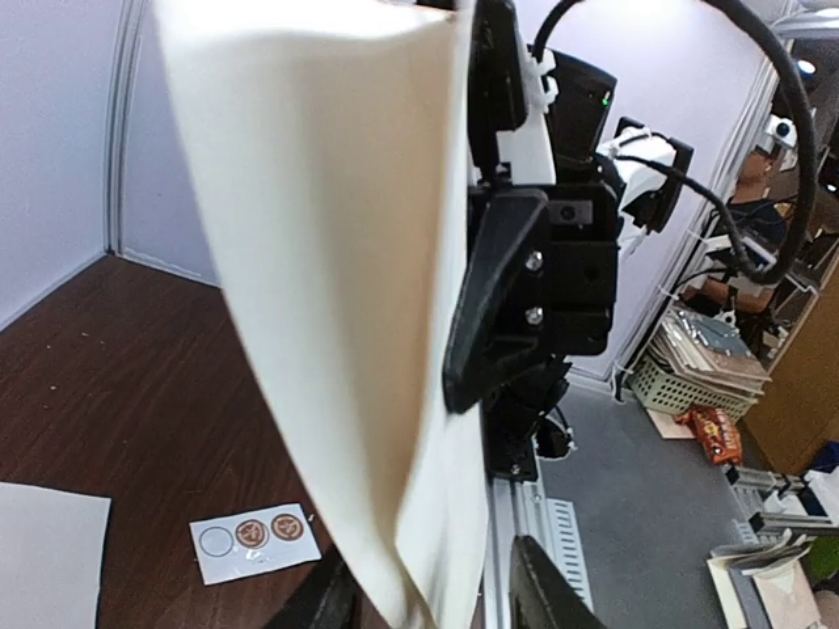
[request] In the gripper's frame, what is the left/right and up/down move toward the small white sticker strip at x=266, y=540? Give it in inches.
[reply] Move 6.2 inches to the left and 9.7 inches down.
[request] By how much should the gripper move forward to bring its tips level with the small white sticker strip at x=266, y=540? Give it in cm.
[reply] 18.5 centimeters in the pointing direction.
